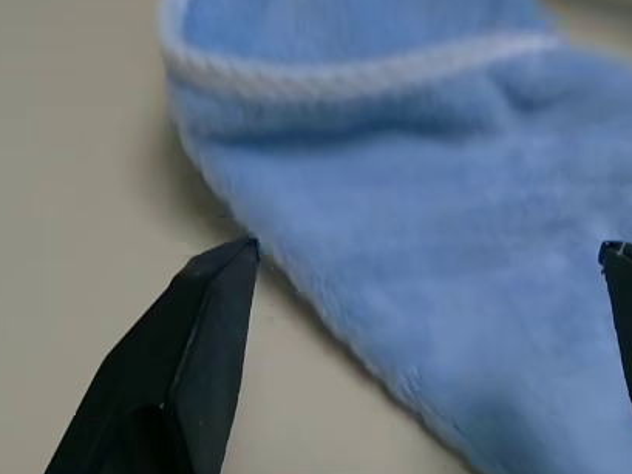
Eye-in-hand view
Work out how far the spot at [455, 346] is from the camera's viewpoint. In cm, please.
17.4
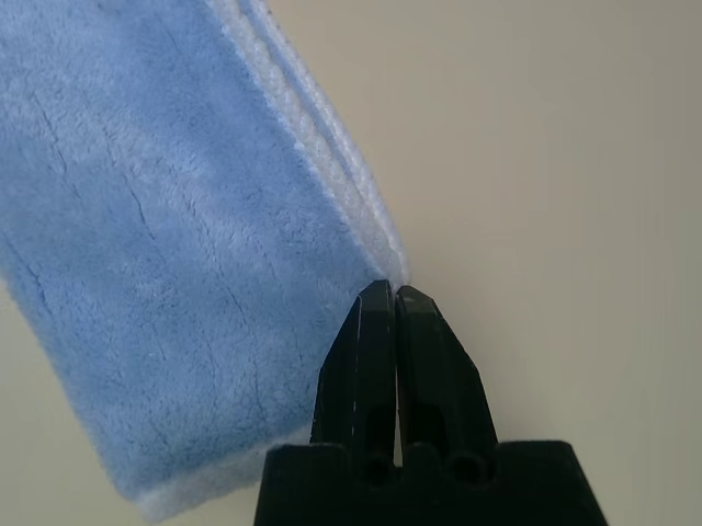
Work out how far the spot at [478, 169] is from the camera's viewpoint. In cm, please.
19.2
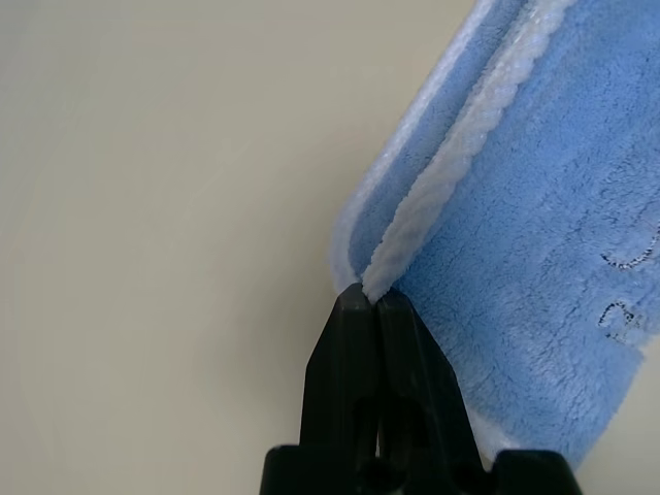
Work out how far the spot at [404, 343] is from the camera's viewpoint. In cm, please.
8.5
